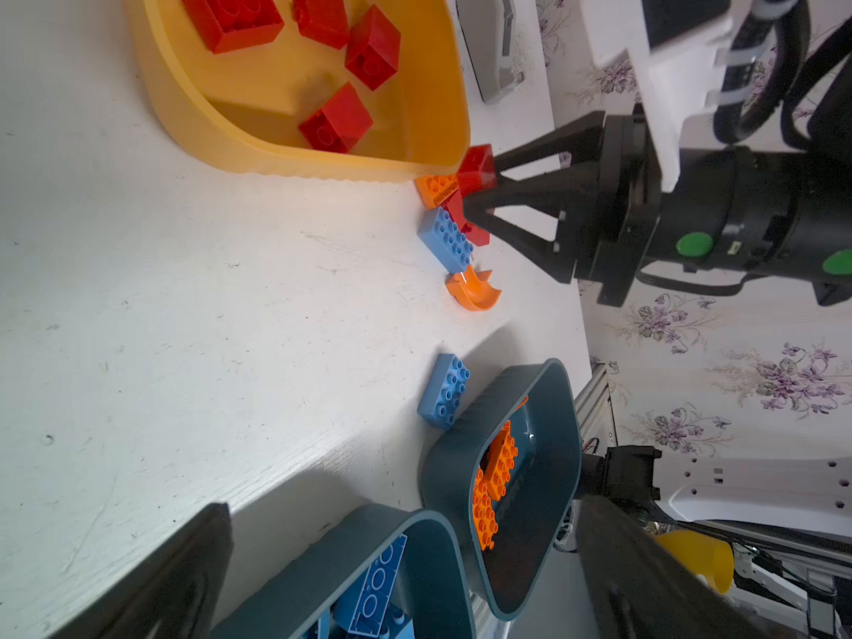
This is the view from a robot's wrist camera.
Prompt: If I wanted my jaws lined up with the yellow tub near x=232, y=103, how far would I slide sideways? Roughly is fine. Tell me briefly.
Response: Something like 4in to the left.

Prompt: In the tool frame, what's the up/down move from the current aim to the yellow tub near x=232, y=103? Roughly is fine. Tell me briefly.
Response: Looks like 4in up.

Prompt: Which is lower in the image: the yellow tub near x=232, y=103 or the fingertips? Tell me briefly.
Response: In the image, the fingertips appear lower than the yellow tub near x=232, y=103.

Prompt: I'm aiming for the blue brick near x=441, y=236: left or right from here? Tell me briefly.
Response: Right!

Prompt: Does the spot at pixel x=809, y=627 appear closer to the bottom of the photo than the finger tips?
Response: Yes.

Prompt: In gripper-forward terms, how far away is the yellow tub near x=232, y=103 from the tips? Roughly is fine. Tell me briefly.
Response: 8in from the fingertips.

